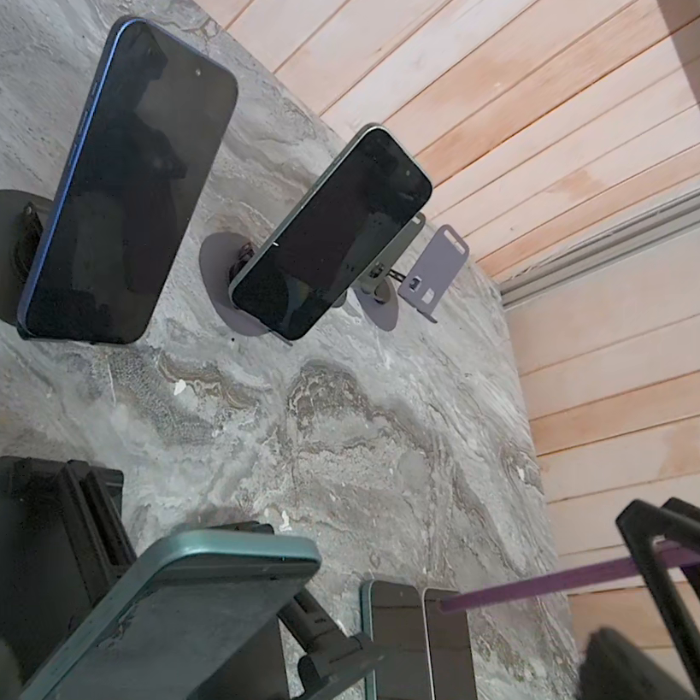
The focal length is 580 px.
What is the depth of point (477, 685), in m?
0.502
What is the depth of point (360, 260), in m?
0.387
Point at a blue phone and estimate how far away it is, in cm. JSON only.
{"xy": [162, 95], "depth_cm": 25.7}
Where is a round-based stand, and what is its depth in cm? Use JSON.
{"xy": [8, 216], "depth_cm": 31.7}
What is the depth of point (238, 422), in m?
0.393
